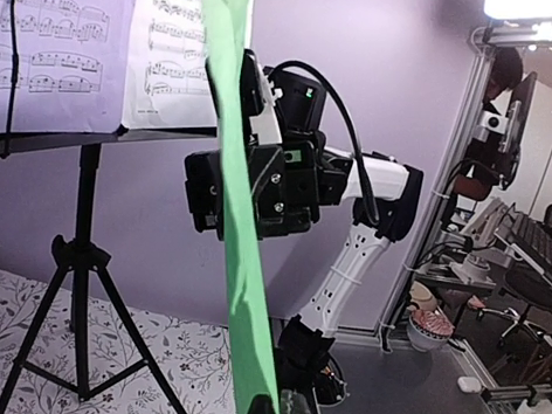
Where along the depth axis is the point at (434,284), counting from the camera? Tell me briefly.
It's about 129.1 cm away.
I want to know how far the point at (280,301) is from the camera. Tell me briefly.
Roughly 89.6 cm from the viewpoint.
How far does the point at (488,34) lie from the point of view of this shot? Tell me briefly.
64.6 cm, roughly.
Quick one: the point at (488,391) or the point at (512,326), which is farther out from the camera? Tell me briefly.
That's the point at (512,326).
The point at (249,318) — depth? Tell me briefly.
It's roughly 9.1 cm from the lens.
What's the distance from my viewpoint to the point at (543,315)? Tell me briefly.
It's roughly 270.6 cm from the lens.
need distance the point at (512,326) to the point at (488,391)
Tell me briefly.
Somewhere around 230.0 cm.
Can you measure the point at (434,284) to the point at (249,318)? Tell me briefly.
134.4 cm
